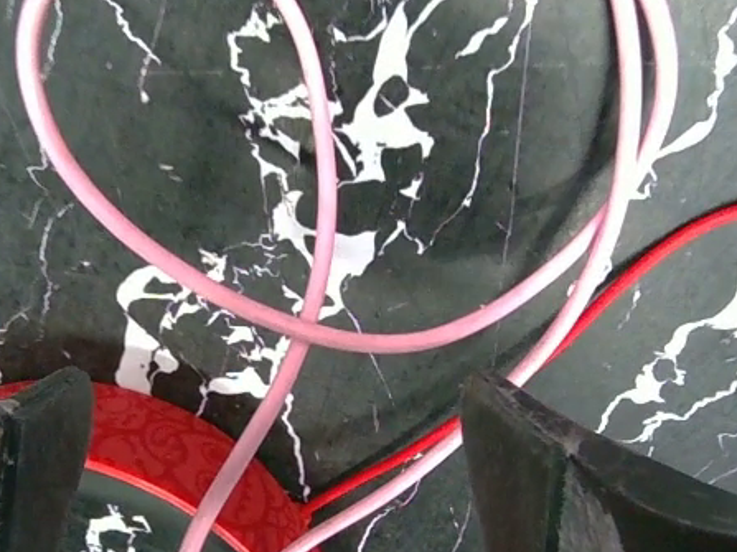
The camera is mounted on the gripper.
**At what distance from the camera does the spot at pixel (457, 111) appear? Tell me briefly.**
0.163 m from the camera.

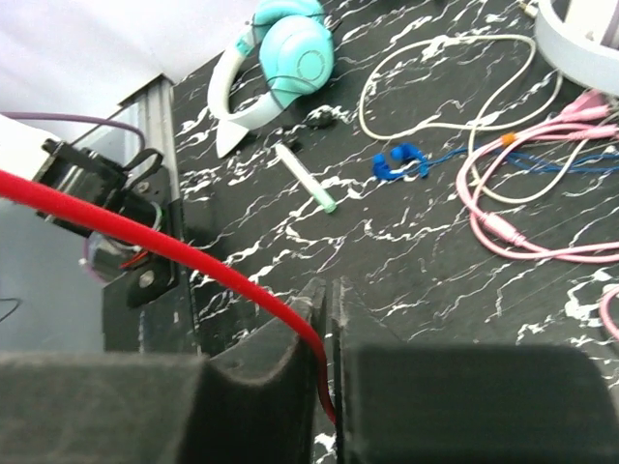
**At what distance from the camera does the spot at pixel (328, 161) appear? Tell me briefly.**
0.451 m from the camera.

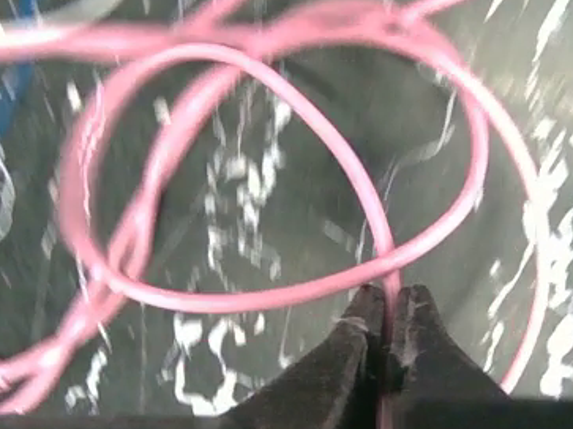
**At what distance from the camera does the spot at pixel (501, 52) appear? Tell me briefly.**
0.206 m from the camera.

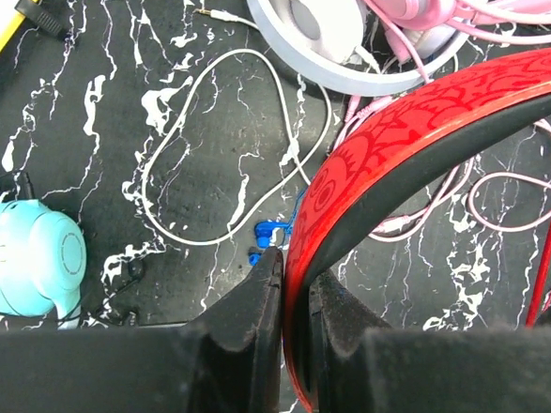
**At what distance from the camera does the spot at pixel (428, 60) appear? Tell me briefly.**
0.339 m from the camera.

